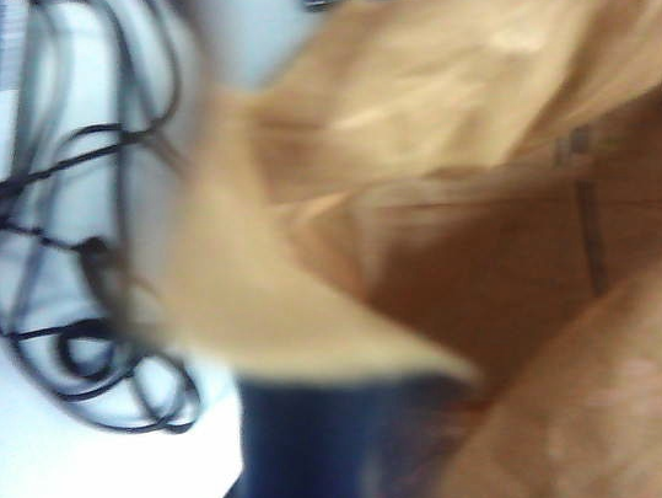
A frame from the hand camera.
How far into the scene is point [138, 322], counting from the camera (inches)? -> The range from the camera to point [138, 322] is 12.7in.
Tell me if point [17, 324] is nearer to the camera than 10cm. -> nope
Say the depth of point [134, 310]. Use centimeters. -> From the lens, point [134, 310] is about 32.3cm away.
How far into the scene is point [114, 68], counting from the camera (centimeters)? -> From the lens, point [114, 68] is about 33.8cm away.
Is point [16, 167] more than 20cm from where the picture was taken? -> yep
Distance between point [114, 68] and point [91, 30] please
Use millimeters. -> Point [114, 68] and point [91, 30] sit about 28mm from each other.
